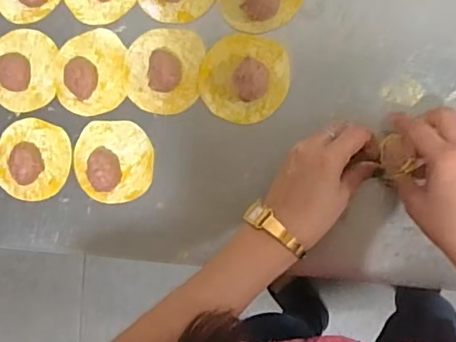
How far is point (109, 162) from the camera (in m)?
0.503
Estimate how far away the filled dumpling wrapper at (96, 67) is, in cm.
52.0
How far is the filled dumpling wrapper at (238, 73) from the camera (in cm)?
49.5
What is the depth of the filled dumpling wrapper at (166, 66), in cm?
50.6
